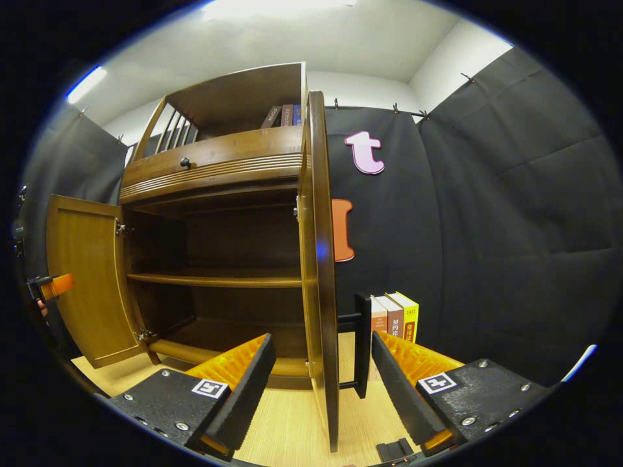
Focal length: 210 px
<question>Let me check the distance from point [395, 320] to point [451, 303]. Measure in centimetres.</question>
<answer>Approx. 65 cm</answer>
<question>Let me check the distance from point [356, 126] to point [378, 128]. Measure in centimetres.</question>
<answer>Approx. 13 cm</answer>
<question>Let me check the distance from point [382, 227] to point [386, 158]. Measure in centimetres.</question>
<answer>Approx. 42 cm</answer>
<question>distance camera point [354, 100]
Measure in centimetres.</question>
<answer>Approx. 116 cm</answer>
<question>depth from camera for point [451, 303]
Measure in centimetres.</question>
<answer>Approx. 81 cm</answer>
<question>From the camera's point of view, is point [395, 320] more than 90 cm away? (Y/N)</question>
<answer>N</answer>
